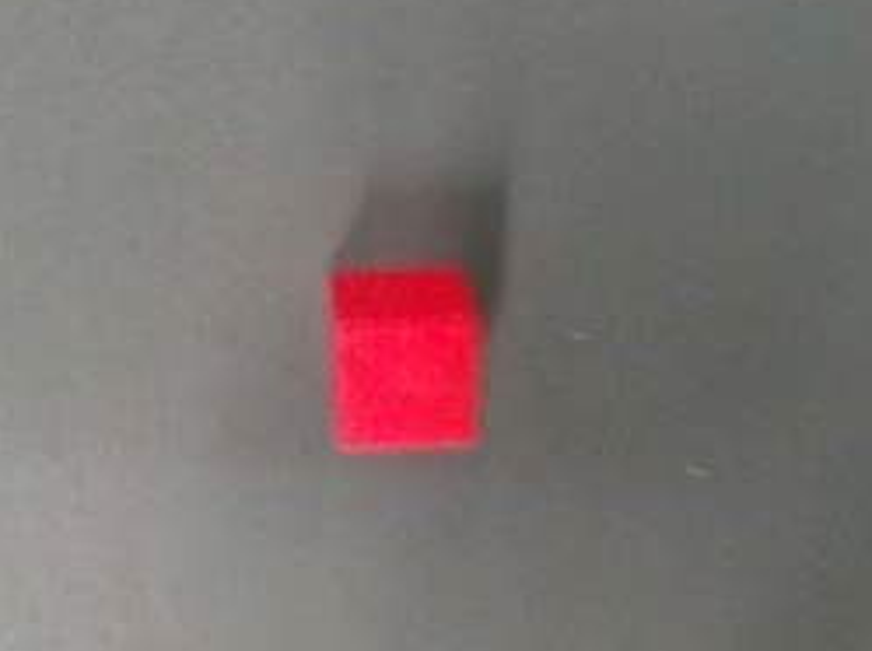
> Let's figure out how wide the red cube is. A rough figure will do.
4cm
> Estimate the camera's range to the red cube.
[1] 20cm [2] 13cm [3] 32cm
[3]
